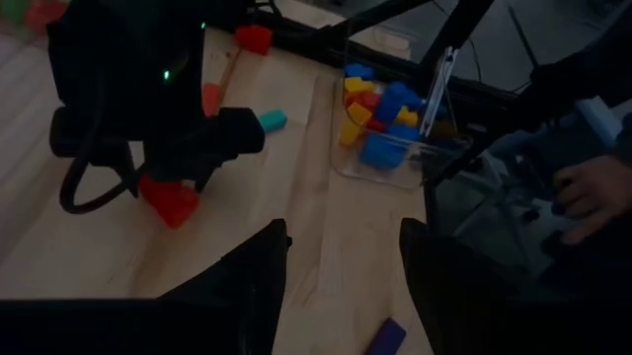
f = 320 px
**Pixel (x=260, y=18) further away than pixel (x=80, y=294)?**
Yes

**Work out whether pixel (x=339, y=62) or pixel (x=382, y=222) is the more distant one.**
That's pixel (x=339, y=62).

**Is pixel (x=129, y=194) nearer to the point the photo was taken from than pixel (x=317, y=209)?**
Yes

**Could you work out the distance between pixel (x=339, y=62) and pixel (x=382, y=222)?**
That's roughly 315 mm.

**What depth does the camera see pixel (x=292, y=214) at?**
It's about 404 mm away.

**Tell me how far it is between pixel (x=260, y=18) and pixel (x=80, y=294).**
501 mm or so.

